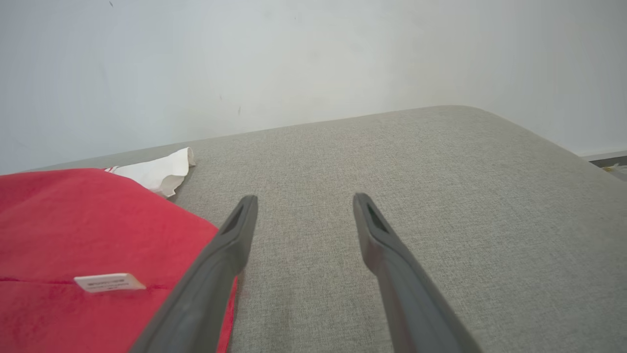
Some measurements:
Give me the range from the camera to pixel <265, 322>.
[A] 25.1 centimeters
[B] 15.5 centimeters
[B] 15.5 centimeters
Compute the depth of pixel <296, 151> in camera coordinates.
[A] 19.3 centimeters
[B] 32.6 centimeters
[B] 32.6 centimeters
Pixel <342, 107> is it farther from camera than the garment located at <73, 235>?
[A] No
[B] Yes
[B] Yes
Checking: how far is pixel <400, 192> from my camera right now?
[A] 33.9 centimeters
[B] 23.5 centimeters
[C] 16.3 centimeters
[B] 23.5 centimeters
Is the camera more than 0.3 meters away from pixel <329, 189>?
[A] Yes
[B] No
[B] No
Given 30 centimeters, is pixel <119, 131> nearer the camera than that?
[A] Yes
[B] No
[B] No
